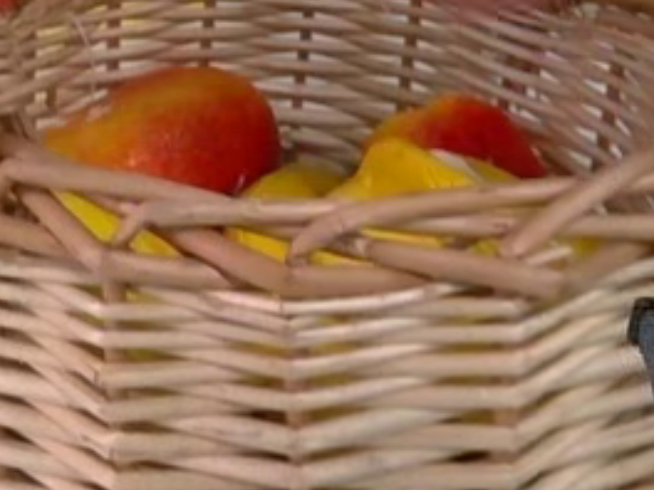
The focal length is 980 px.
Q: How much more remote from the camera is the spot at pixel (251,30) than the spot at pixel (412,162)?
A: 8.3 cm
Q: Estimate how far from the lens the spot at pixel (8,258) is.
A: 15.7 cm
Q: Determine whether the spot at pixel (112,221) or the spot at pixel (439,144) is closer to the camera.
A: The spot at pixel (112,221)
Q: Can you tell me which is farther away, the spot at pixel (142,132) or the spot at pixel (333,275)?
A: The spot at pixel (142,132)
Q: Taking depth into account, what's the distance between the spot at pixel (8,258) and the spot at pixel (333,275)?
A: 5.4 cm
